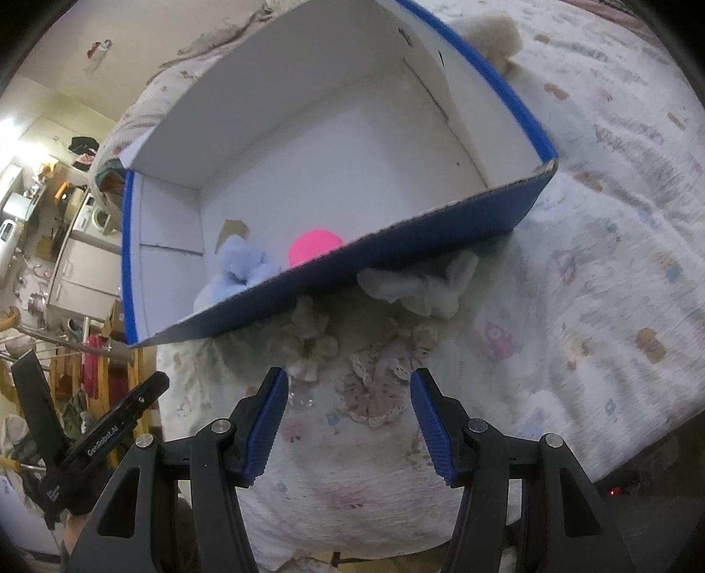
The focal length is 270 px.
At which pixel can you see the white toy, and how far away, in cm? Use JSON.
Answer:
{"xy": [418, 284], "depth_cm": 16.2}

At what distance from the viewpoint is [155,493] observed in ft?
0.143

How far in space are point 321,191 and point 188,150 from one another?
19.1 cm

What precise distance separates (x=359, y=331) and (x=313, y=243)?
3.00 inches

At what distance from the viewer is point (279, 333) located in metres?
0.245

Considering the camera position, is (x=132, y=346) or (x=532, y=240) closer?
(x=532, y=240)

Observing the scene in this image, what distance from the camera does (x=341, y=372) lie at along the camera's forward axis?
0.206 m

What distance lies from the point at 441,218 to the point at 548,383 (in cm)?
12.9

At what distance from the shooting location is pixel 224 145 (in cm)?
26.8

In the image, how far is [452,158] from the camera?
7.51 inches

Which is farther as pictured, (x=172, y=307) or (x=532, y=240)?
(x=172, y=307)

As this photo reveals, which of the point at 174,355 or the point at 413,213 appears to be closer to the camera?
the point at 413,213

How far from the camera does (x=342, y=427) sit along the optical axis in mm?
194

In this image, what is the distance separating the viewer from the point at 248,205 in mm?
282

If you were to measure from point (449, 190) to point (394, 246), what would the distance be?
0.364ft

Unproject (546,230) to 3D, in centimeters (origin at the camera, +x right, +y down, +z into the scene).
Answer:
(14.0, -5.4, 15.2)

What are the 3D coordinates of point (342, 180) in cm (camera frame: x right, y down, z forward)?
(-0.8, -11.4, 23.1)

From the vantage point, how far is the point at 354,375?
0.200 m
